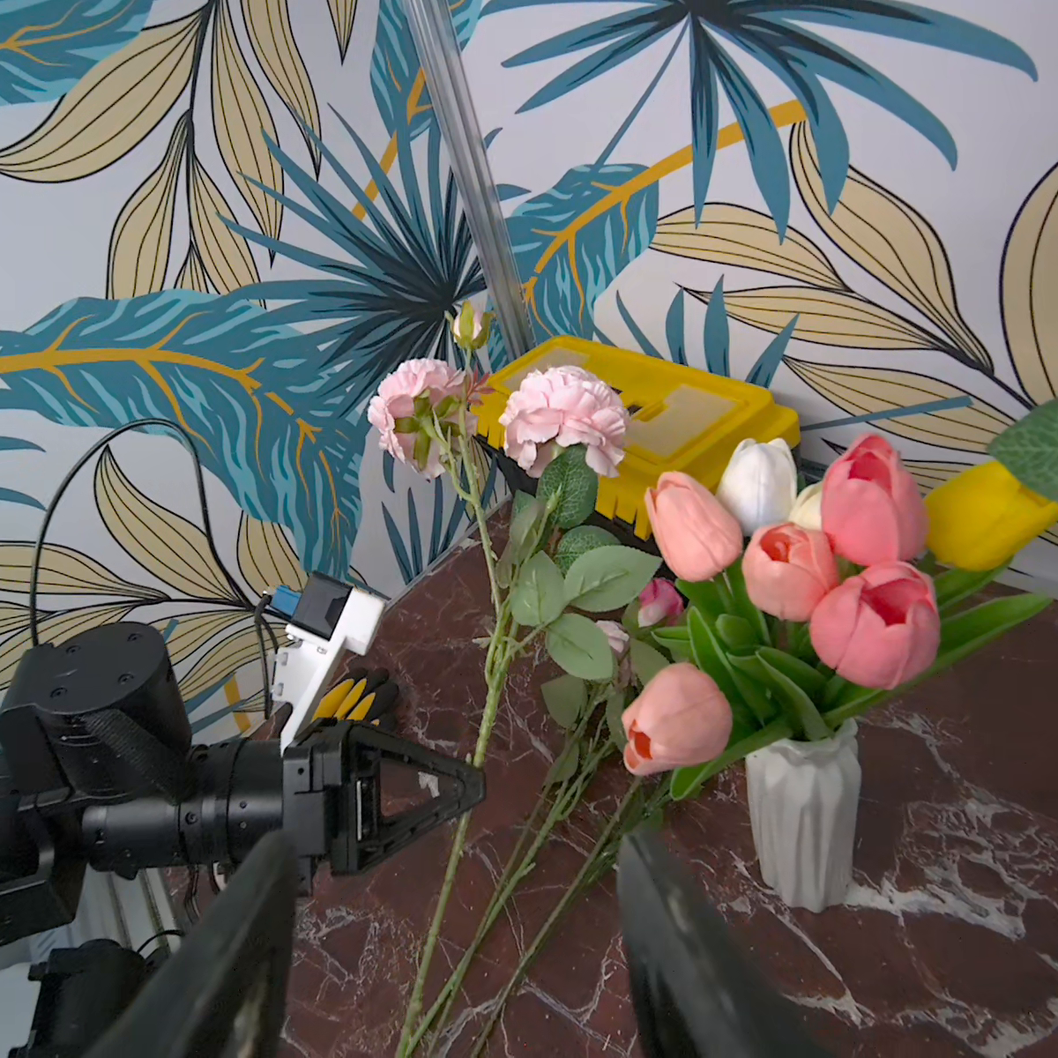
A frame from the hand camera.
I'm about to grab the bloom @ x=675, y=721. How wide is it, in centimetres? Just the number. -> 3.9
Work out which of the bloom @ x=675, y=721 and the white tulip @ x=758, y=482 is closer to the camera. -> bloom
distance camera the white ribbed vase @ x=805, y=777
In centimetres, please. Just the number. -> 32.4
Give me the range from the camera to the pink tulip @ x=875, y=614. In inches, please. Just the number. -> 7.8
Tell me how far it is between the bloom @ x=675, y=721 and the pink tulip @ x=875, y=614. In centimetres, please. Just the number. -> 7.4
